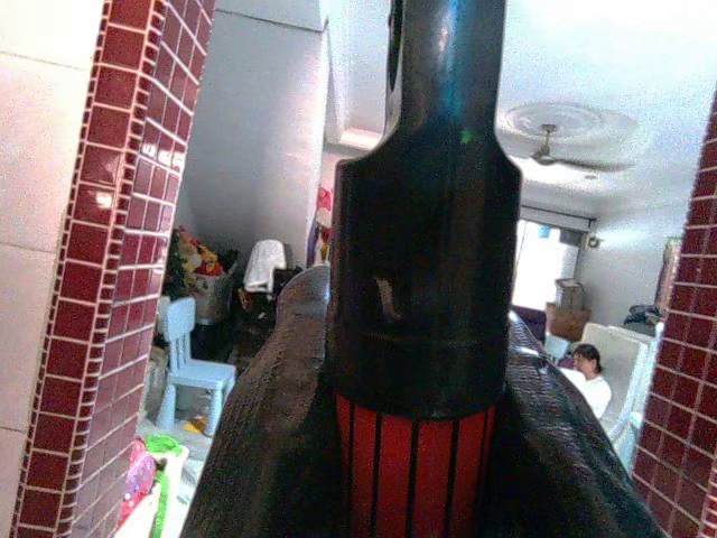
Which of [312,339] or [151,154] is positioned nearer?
[312,339]

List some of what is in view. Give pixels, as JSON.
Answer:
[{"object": "person", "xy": [586, 376]}]

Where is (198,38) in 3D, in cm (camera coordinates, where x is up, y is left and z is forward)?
(35.0, 25.3, 69.6)

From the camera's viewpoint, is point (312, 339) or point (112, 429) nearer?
point (312, 339)

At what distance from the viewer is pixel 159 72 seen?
587mm

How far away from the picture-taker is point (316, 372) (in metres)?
0.062

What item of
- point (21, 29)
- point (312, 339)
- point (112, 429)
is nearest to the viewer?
point (312, 339)

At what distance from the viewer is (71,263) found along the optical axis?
561 millimetres

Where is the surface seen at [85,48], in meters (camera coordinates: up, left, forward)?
(0.261, 0.335, 0.544)

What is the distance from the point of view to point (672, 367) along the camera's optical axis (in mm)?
761

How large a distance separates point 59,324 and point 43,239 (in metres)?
0.108

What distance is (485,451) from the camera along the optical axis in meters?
0.058

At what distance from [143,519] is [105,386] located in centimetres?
59.4

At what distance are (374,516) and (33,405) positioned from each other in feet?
2.218

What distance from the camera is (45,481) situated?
0.573 meters

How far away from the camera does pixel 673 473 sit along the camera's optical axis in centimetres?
71.6

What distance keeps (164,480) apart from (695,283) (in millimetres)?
1190

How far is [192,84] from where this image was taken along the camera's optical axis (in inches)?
27.57
